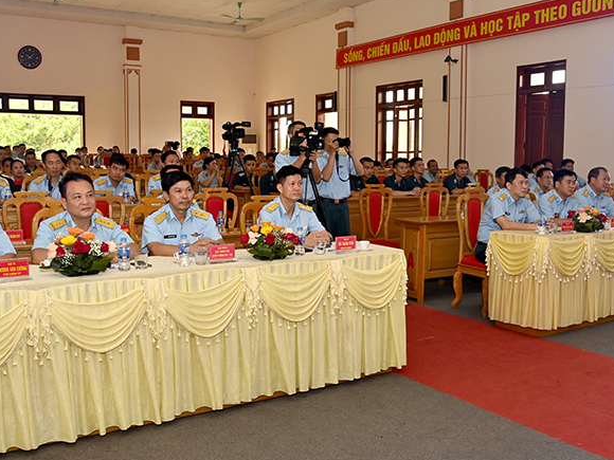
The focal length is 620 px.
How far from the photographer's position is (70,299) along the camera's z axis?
7.95 feet

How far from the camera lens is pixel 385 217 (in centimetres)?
587

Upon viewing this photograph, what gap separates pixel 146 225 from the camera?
132 inches

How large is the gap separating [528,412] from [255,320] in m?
1.31

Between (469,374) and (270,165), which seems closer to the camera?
(469,374)

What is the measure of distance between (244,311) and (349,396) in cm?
69

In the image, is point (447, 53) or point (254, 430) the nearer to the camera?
point (254, 430)

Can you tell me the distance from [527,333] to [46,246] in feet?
9.79

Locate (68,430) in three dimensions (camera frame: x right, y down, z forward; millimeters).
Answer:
(-933, 785, 2422)

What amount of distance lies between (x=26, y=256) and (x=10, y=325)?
5.99 ft

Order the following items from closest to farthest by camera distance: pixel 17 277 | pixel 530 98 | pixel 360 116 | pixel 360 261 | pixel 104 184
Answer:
pixel 17 277 < pixel 360 261 < pixel 104 184 < pixel 530 98 < pixel 360 116

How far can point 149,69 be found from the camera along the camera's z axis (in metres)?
14.1

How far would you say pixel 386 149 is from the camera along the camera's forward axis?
460 inches

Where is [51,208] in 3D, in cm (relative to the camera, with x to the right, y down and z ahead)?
(-149, -12, 359)

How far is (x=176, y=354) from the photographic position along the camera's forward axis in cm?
264

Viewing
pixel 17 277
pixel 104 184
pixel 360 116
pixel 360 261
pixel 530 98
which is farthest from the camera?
pixel 360 116

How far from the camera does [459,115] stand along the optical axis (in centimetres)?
985

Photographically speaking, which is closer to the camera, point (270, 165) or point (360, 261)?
point (360, 261)

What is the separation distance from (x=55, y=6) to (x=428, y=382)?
11.8m

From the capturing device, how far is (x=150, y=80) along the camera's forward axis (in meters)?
14.1

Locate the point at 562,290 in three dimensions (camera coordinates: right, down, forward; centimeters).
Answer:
(165, 39, 403)

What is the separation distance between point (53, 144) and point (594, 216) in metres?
12.0

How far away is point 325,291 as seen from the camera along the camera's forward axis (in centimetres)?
300
